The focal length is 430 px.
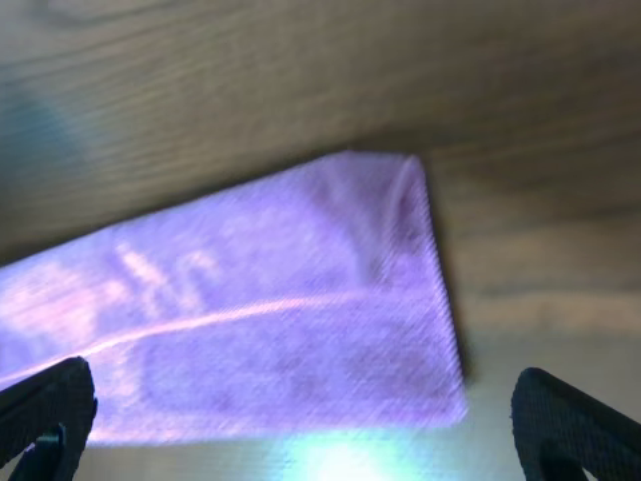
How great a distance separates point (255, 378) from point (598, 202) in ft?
0.547

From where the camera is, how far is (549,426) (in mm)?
83

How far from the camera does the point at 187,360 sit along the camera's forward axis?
0.225 meters

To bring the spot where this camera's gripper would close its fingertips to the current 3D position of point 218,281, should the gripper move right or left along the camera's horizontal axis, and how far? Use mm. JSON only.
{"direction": "left", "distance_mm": 48}

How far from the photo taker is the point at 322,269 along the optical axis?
0.201 m

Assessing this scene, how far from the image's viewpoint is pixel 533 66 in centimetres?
18.3

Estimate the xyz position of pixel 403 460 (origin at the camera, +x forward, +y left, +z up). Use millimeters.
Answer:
(190, -36, -96)

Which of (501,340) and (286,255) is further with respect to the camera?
(286,255)

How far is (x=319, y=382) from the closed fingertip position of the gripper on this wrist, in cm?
10.8

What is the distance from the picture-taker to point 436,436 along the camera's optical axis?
0.186m

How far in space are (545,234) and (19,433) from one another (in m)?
0.181

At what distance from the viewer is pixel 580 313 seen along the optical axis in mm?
172

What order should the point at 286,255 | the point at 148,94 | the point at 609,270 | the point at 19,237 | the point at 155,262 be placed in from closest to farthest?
the point at 609,270
the point at 286,255
the point at 155,262
the point at 148,94
the point at 19,237

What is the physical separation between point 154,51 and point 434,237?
19.8 cm

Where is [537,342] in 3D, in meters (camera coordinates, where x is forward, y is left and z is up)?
(0.176, -0.086, -0.041)

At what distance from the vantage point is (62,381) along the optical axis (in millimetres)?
83

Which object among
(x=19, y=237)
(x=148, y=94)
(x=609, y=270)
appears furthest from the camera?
(x=19, y=237)

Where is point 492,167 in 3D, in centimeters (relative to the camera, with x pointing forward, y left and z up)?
(18.6, -7.2, 3.1)

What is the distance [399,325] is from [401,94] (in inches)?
4.13

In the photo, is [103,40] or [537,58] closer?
[537,58]

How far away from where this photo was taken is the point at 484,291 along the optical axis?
7.24 inches

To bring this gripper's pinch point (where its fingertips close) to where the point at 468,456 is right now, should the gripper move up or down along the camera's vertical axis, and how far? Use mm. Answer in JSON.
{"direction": "down", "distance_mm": 55}

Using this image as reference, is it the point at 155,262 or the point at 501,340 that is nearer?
the point at 501,340

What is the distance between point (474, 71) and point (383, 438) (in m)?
0.167

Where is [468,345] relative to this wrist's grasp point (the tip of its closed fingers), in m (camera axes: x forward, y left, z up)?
(0.090, -0.066, -0.010)

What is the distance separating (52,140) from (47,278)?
94mm

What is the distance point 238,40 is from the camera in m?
0.235
